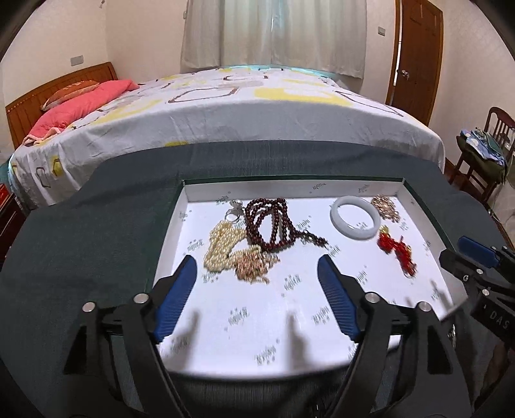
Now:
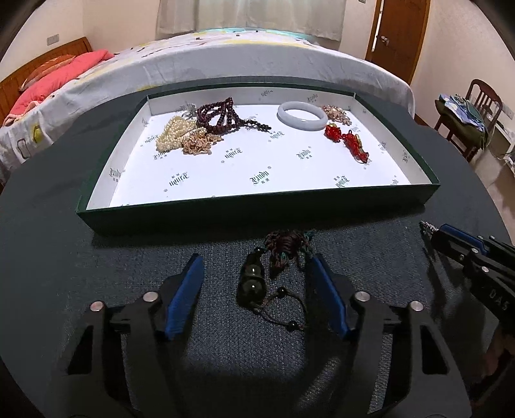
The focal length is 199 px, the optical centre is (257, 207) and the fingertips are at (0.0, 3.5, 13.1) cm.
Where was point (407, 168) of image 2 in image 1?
[449, 274]
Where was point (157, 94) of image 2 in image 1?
[194, 180]
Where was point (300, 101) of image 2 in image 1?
[352, 194]
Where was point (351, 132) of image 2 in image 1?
[403, 240]
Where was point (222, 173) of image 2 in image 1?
[285, 312]
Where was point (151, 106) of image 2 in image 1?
[188, 193]
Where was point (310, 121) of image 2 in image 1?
[366, 230]
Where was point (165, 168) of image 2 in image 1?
[220, 298]
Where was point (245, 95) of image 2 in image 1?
[296, 189]
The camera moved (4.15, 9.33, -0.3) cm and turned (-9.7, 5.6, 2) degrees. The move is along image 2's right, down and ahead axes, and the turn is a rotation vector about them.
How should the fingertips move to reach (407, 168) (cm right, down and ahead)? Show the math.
In image 1: (449, 274)
Lens distortion: too large to triangulate
Depth by eye ≈ 18.9 cm
Right of the camera ≈ 18.4 cm
Down from the camera ≈ -4.9 cm
Offset = (right, down, depth) − fingertips = (18.4, -4.9, 18.9) − (0.0, 3.5, 13.1) = (18.4, -8.4, 5.8) cm
Is that point where the fingertips would close? no
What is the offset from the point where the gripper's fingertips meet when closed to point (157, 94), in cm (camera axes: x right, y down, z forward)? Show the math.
In image 1: (194, 180)
Lens distortion: too large to triangulate
Depth by eye ≈ 22.6 cm
Right of the camera ≈ -14.6 cm
Down from the camera ≈ -16.4 cm
Offset = (right, down, depth) − fingertips = (-14.6, -16.4, 22.6) − (0.0, 3.5, 13.1) = (-14.6, -19.9, 9.5) cm
Is that point where the fingertips would close? no
